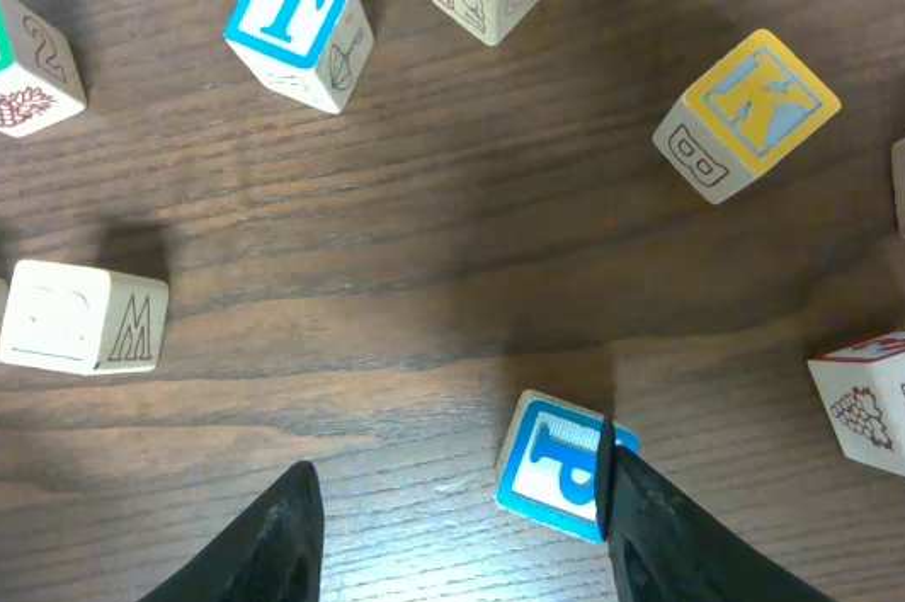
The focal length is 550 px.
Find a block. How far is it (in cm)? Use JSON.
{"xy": [754, 107], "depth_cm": 14.3}
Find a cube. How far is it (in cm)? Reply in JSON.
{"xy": [85, 317], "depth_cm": 15.4}
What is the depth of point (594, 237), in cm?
17.4
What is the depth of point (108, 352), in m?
0.158
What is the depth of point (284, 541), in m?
0.078
